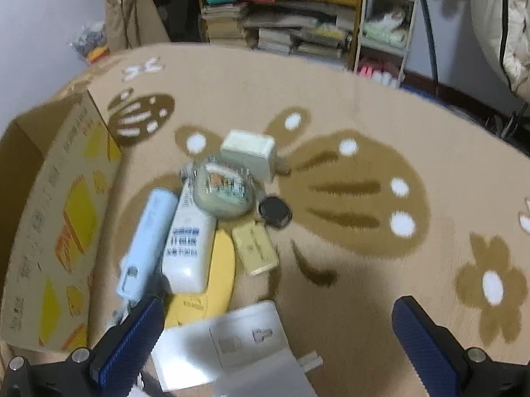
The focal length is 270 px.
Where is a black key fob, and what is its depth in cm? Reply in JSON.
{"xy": [275, 212], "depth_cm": 24.6}
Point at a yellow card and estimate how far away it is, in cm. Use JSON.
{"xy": [256, 249], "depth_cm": 23.7}
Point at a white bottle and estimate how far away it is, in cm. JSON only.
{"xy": [188, 249], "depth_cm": 21.5}
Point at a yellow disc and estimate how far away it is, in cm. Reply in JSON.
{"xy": [214, 279], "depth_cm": 22.1}
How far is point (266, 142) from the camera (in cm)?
24.5
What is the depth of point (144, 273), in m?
0.205
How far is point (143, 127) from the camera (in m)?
0.318
